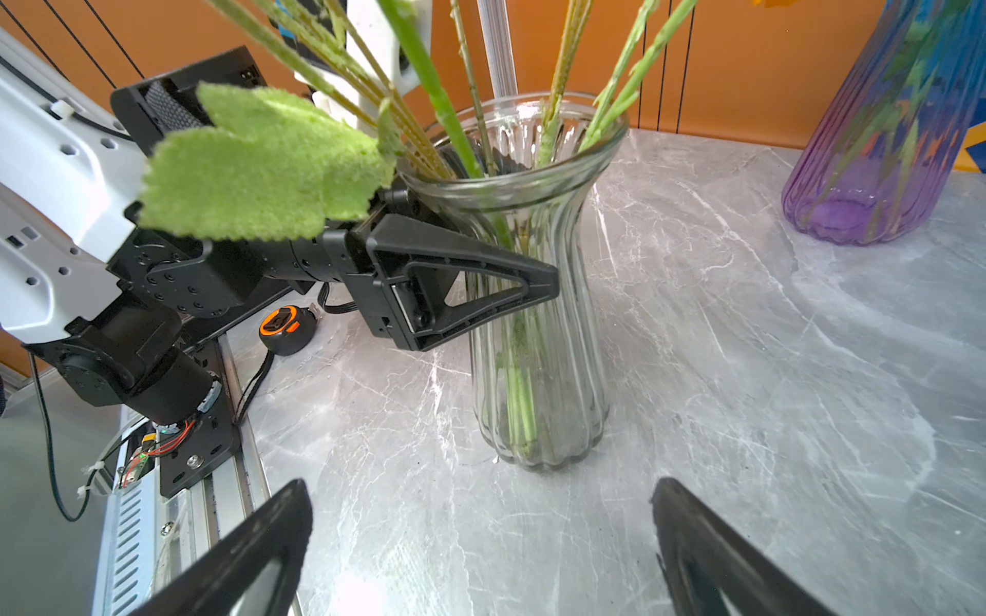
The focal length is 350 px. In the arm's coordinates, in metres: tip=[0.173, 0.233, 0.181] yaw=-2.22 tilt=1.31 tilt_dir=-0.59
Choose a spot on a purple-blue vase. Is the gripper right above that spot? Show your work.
Purple-blue vase: pixel (879, 134)
Where the gripper would land: (546, 610)
Offset right in the image ≈ 0.333 m
Offset up in the image ≈ 0.261 m
Image right, in the arm's axes = (cos(yaw), sin(yaw)) = (cos(-2.22), sin(-2.22)) = (-0.605, -0.797)
Image up, in the arm's axes = (-sin(yaw), cos(yaw)) = (0.797, -0.605)
Move = offset right × image right + offset up × image up = 0.333 × (-0.605, -0.797) + 0.261 × (0.797, -0.605) = (0.007, -0.423) m
New position = tip + move = (0.173, 0.233) + (0.007, -0.423) = (0.180, -0.190) m
Distance to move = √(0.007² + (-0.423)²) = 0.423 m
Lined up (within 0.02 m)? 0.423 ≥ 0.02, so no
